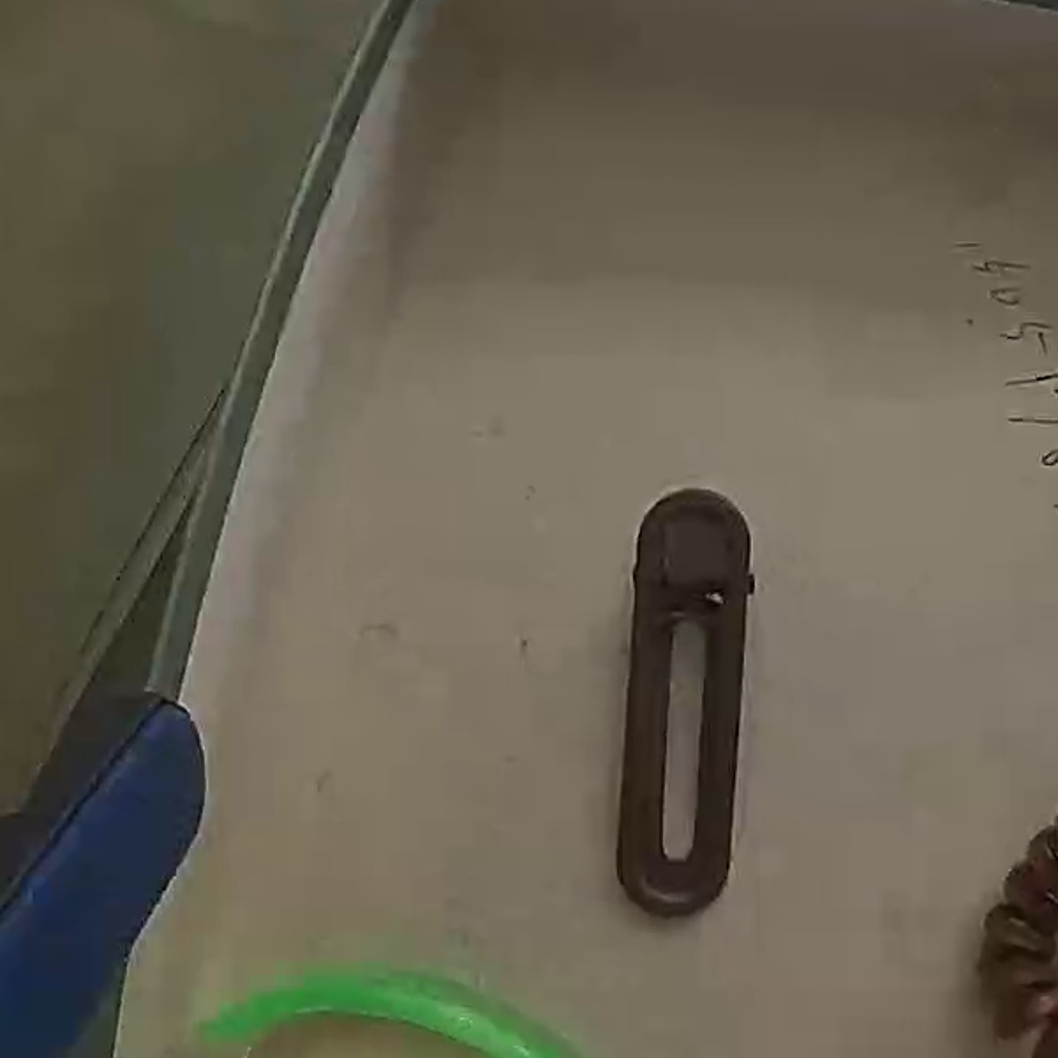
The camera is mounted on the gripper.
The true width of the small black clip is 16 mm.
